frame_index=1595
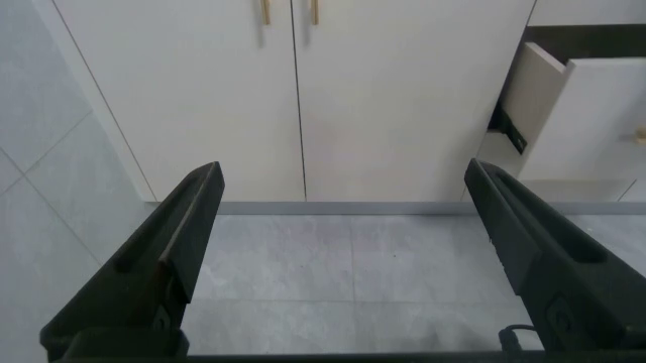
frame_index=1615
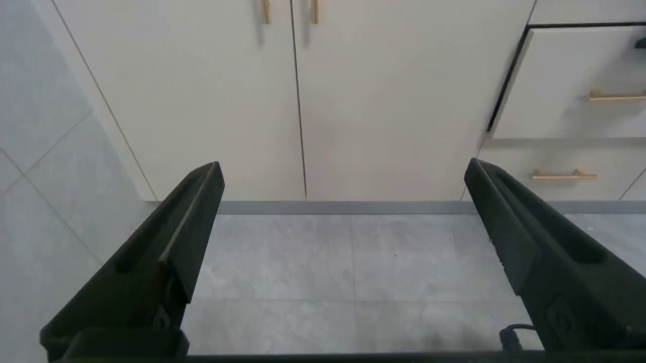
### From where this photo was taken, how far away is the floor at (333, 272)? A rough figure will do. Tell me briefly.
Depth: 881 mm.

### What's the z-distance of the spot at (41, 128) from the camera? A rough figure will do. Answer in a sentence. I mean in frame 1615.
It's 590 mm away.

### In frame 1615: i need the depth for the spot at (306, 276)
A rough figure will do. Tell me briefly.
About 873 mm.

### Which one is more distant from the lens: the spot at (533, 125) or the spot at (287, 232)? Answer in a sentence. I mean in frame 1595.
The spot at (287, 232) is further away.

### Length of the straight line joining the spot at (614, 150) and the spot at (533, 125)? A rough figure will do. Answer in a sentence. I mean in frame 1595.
It comes to 157 mm.

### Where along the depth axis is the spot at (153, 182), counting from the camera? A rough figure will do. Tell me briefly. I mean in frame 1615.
869 mm from the camera.

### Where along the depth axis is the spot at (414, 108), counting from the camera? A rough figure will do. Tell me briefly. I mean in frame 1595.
Close to 700 mm.

